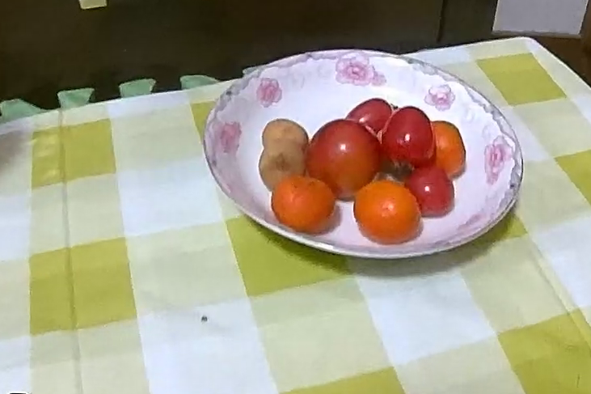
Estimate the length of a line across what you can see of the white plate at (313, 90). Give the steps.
Physical span ≈ 18.2 cm
Edges: (204, 129), (521, 178)
Span in pixels = √((521 - 204)² + (178 - 129)²) = 321 px
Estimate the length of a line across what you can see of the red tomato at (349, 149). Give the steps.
Physical span ≈ 3.7 cm
Edges: (325, 183), (365, 128)
Span in pixels = √((365 - 325)² + (183 - 128)²) = 68 px
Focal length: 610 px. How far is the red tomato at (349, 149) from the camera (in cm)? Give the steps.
Depth = focal length × physical span / span in pixels = 610 × 3.7 / 68 = 33.2 cm
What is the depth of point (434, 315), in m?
0.293
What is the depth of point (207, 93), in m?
0.422
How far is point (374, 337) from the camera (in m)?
0.287
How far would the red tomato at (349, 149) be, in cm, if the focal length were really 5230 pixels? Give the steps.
Depth = focal length × physical span / span in pixels = 5230 × 3.7 / 68 = 284.6 cm
